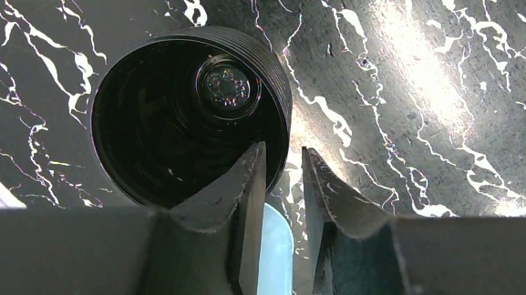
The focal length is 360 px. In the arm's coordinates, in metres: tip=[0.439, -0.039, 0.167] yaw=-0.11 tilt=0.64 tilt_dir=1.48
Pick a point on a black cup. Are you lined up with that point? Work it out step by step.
Black cup: at (194, 96)
Going straight down, the gripper lands at: (290, 90)
Error right in the image ≈ -0.068 m
Error up in the image ≈ 0.003 m
Image right, in the arm's axes = (cos(yaw), sin(yaw)) = (cos(-0.11), sin(-0.11)) = (0.994, -0.110)
Image up, in the arm's axes = (-sin(yaw), cos(yaw)) = (0.110, 0.994)
Move = error right * image right + error up * image up = -0.068 * (0.994, -0.110) + 0.003 * (0.110, 0.994) = (-0.067, 0.010) m
New position = tip + move = (0.439, -0.039) + (-0.067, 0.010) = (0.372, -0.029) m
Length of the move = sqrt((-0.067)^2 + 0.010^2) = 0.068 m
Lined up (within 0.02 m)? 0.068 >= 0.02, so no
